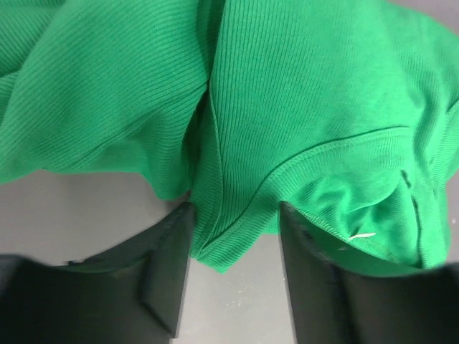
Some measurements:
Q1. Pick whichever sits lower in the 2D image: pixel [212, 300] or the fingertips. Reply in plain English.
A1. In the 2D image, pixel [212, 300] appears lower than the fingertips.

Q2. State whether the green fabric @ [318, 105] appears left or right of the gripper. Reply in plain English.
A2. From the hand's current position, the green fabric @ [318, 105] is to the right.

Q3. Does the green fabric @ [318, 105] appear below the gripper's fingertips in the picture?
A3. No.

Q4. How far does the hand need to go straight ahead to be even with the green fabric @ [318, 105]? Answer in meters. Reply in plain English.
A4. The fingertips would draw even with the green fabric @ [318, 105] after a forward move of 0.028 meters.

